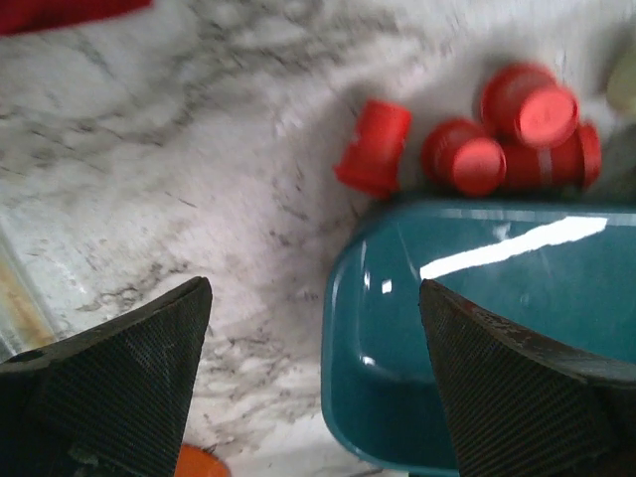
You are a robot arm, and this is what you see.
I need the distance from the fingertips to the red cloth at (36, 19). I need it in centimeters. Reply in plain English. Roughly 19.1 cm.
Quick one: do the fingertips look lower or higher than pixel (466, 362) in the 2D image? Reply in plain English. The fingertips are higher in the 2D image.
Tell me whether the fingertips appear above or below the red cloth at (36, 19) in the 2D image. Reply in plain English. In the 2D image, the fingertips are below the red cloth at (36, 19).
